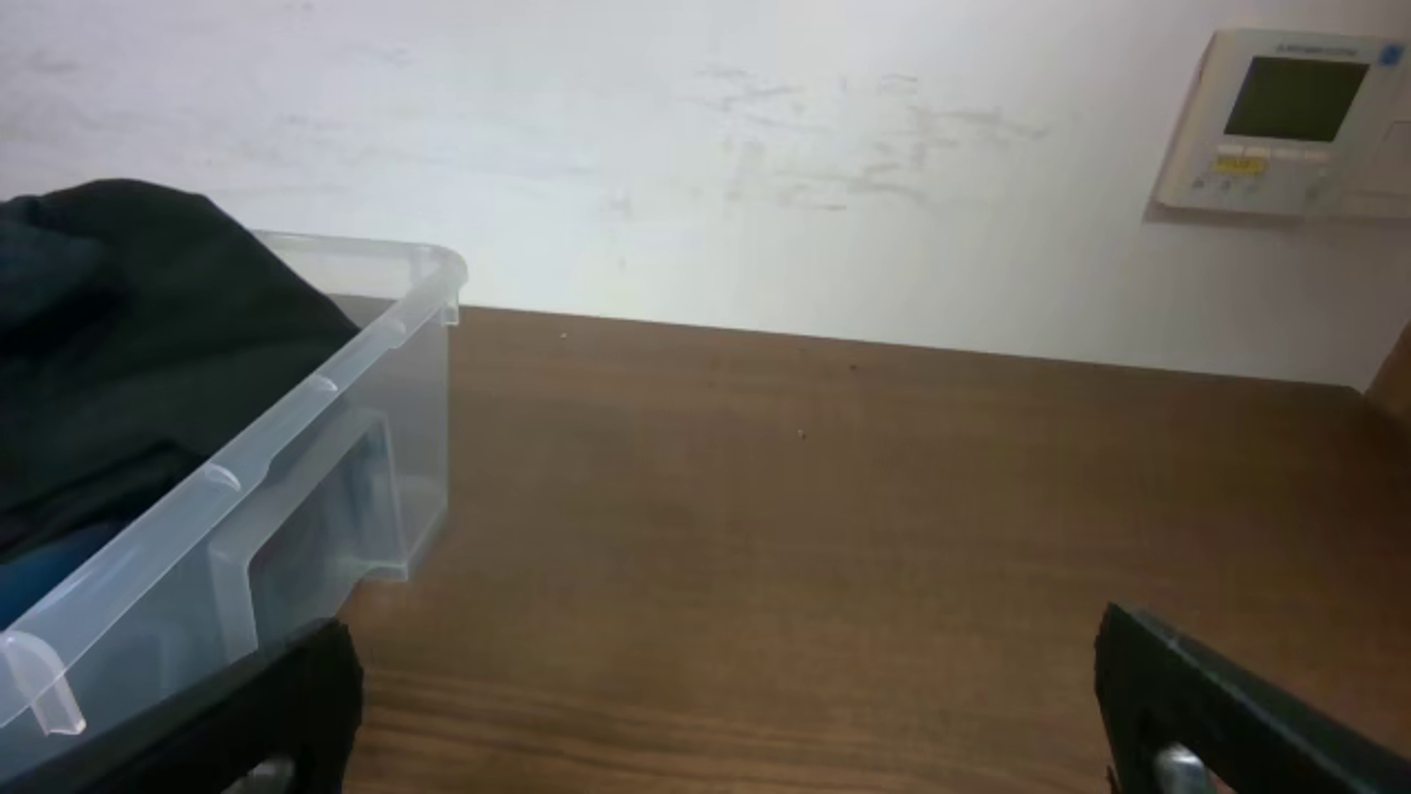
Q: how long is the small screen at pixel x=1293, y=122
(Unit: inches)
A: Probably 3.1 inches.
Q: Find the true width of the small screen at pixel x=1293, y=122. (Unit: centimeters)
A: Around 5.5 centimeters, I'd say.
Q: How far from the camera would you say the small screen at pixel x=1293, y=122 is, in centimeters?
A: 51.7 centimeters.
